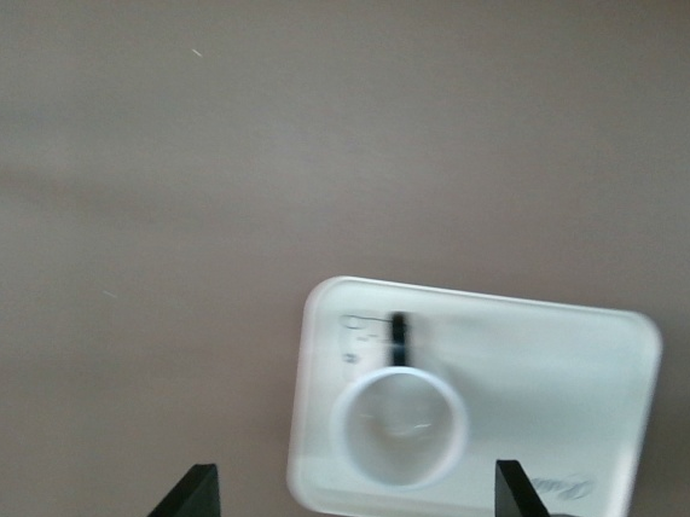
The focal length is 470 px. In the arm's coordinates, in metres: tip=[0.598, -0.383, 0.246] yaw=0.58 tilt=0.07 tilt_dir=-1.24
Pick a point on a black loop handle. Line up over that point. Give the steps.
Black loop handle: at (399, 342)
Where the gripper would land: (382, 321)
Gap right in the image ≈ 0.014 m
Gap up in the image ≈ -0.017 m
Image right, in the arm's axes = (cos(yaw), sin(yaw)) = (cos(0.58), sin(0.58)) = (0.836, 0.548)
Image up, in the arm's axes = (-sin(yaw), cos(yaw)) = (-0.548, 0.836)
Move = gap right × image right + gap up × image up = 0.014 × (0.836, 0.548) + (-0.017) × (-0.548, 0.836) = (0.021, -0.007) m
New position = tip + move = (0.598, -0.383) + (0.021, -0.007) = (0.619, -0.390) m
Length of the move = √(0.021² + (-0.007)²) = 0.022 m
Lined up already (within 0.02 m)? 0.022 ≥ 0.02, so no
